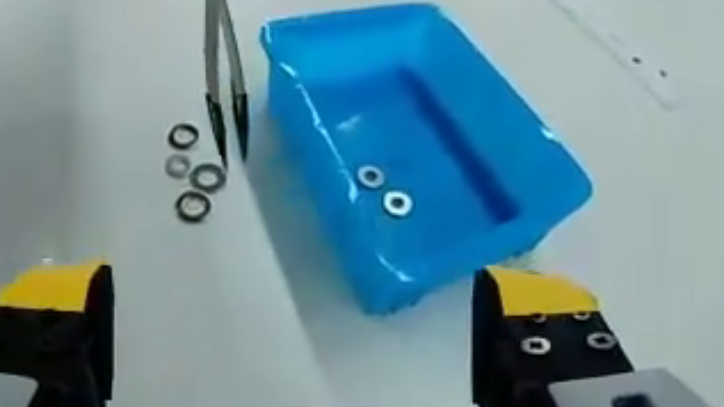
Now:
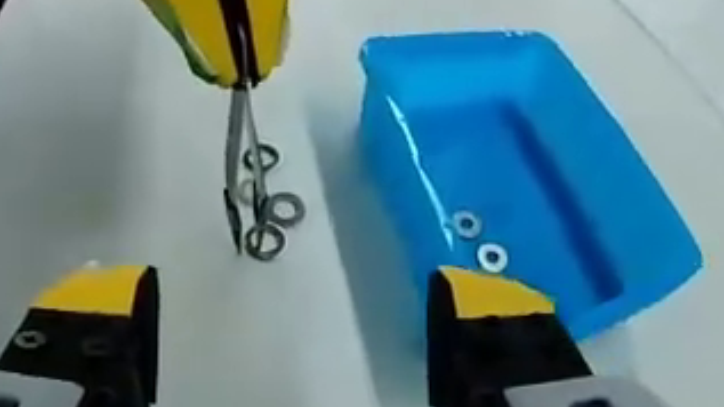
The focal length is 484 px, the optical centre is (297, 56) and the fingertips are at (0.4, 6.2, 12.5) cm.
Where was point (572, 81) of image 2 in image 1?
[459, 43]
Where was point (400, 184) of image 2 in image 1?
[307, 147]
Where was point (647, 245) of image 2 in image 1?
[541, 181]
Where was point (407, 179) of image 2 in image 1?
[312, 143]
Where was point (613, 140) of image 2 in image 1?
[499, 91]
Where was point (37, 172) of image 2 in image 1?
out of view
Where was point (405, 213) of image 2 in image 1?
[313, 173]
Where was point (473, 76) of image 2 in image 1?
[369, 47]
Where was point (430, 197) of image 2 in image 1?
[335, 156]
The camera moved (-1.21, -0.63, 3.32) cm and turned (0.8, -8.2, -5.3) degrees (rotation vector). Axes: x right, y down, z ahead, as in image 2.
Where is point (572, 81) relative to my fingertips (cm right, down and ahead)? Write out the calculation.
Same point in image 1: (459, 43)
Lens distortion: too large to triangulate
Depth by eye: about 23.8 cm
Right of the camera: about 15.2 cm
Down from the camera: about 1.4 cm
Offset = (right, down, depth) - fingertips = (15.2, 1.4, 23.8) - (0.4, 6.2, 12.5) = (14.8, -4.8, 11.3) cm
Between the fingers? no
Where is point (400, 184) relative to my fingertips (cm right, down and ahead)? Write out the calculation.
Same point in image 1: (307, 147)
Lens distortion: too large to triangulate
Depth by eye: about 20.7 cm
Right of the camera: about 4.6 cm
Down from the camera: about 5.7 cm
Offset = (right, down, depth) - fingertips = (4.6, 5.7, 20.7) - (0.4, 6.2, 12.5) = (4.2, -0.5, 8.2) cm
Between the fingers? no
